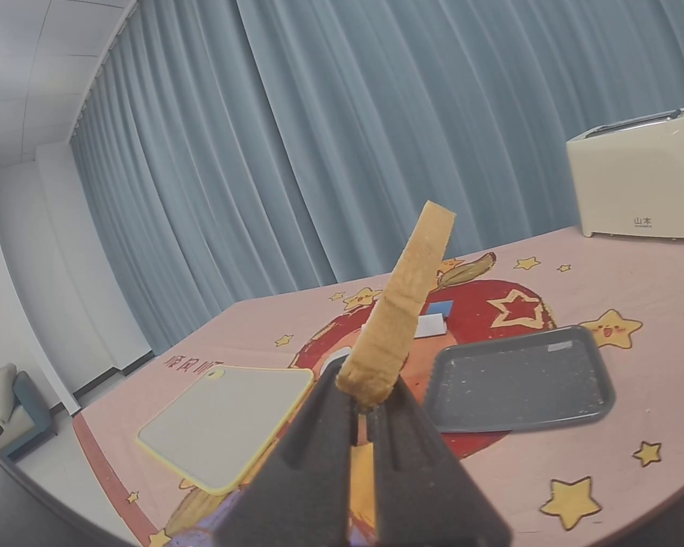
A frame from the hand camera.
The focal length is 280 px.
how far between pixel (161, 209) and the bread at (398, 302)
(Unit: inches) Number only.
86.6
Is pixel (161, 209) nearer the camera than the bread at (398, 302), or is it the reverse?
bread at (398, 302)
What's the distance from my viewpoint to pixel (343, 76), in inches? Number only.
35.9
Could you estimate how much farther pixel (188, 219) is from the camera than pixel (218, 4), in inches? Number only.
29.2
